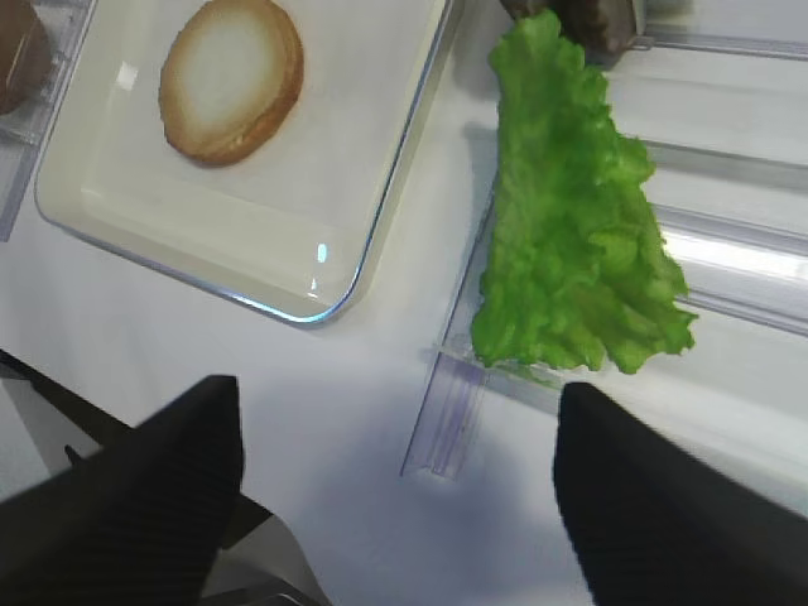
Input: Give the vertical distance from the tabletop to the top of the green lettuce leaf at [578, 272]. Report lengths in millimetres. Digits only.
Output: 100
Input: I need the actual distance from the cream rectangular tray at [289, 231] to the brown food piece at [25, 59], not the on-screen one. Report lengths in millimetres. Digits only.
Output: 254
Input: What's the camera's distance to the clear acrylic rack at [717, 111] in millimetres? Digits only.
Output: 246
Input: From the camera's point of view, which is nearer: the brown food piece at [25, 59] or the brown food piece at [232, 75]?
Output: brown food piece at [232, 75]
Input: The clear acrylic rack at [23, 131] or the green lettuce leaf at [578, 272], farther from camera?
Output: clear acrylic rack
